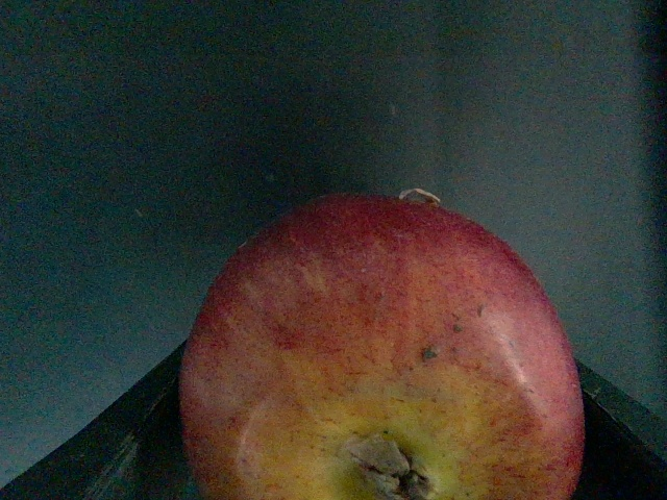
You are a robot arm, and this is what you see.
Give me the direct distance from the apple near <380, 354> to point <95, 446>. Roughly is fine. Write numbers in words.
Forty-five millimetres
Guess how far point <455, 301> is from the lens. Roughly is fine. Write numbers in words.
Sixty millimetres
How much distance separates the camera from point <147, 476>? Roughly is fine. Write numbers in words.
Sixty-five millimetres
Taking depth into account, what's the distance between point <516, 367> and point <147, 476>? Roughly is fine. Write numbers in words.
Fifty-nine millimetres
